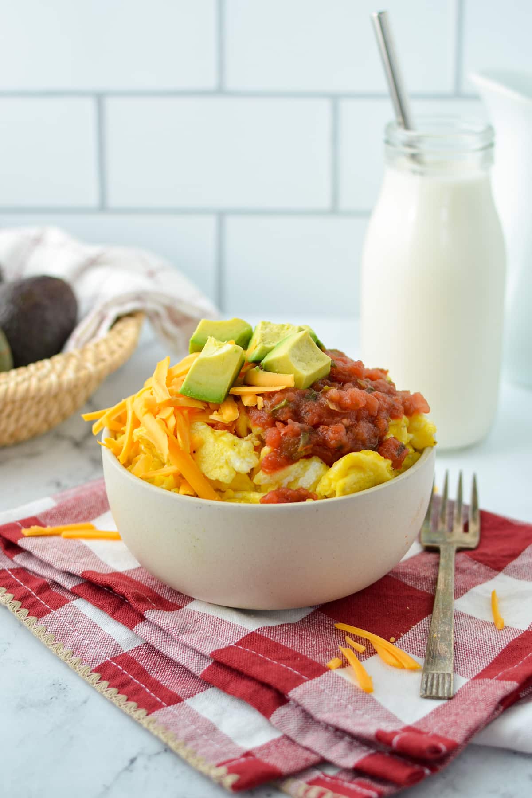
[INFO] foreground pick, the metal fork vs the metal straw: metal fork
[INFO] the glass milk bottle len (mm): 152
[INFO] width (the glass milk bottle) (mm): 66
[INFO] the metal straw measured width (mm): 7
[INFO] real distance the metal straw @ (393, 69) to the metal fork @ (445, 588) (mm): 245
